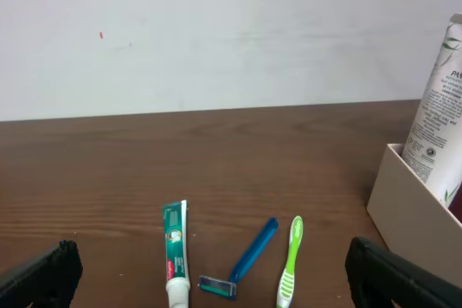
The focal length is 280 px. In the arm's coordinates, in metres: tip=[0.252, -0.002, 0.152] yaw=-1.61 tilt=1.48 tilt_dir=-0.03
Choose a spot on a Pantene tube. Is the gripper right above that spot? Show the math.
Pantene tube: at (443, 141)
Where the gripper would land: below the image
Offset right in the image ≈ 0.194 m
Offset up in the image ≈ 0.138 m
Image right, in the arm's axes = (cos(yaw), sin(yaw)) = (cos(-1.61), sin(-1.61)) = (-0.039, -0.999)
Image up, in the arm's axes = (-sin(yaw), cos(yaw)) = (0.999, -0.039)
Move = offset right × image right + offset up × image up = 0.194 × (-0.039, -0.999) + 0.138 × (0.999, -0.039) = (0.130, -0.199) m
Goal = tip + move = (0.252, -0.002) + (0.130, -0.199) = (0.382, -0.201) m
Length of the move = √(0.130² + (-0.199)²) = 0.238 m
Lined up (within 0.02 m)? 0.238 ≥ 0.02, so no
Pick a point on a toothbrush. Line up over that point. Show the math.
Toothbrush: at (285, 290)
Where the gripper would land: below the image
Offset right in the image ≈ 0.067 m
Offset up in the image ≈ 0.087 m
Image right, in the arm's axes = (cos(yaw), sin(yaw)) = (cos(-1.61), sin(-1.61)) = (-0.039, -0.999)
Image up, in the arm's axes = (-sin(yaw), cos(yaw)) = (0.999, -0.039)
Move = offset right × image right + offset up × image up = 0.067 × (-0.039, -0.999) + 0.087 × (0.999, -0.039) = (0.084, -0.070) m
Goal = tip + move = (0.252, -0.002) + (0.084, -0.070) = (0.336, -0.072) m
Length of the move = √(0.084² + (-0.070)²) = 0.109 m
Lined up to begin with (within 0.02 m)? 0.109 ≥ 0.02, so no
